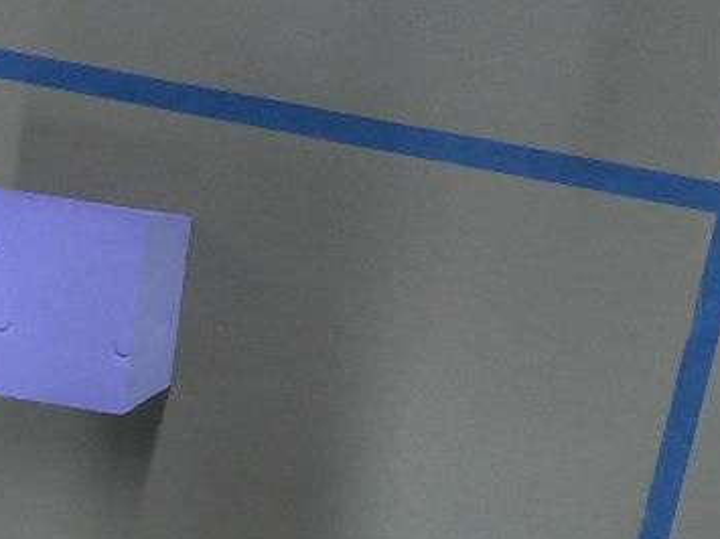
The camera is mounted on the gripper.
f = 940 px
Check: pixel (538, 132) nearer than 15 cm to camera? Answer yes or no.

No.

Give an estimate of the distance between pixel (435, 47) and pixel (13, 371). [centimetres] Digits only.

17.2

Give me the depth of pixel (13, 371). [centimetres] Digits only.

26.7

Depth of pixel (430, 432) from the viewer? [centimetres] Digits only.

32.5

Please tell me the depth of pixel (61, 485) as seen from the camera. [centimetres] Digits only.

32.9

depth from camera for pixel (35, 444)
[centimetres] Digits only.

32.9

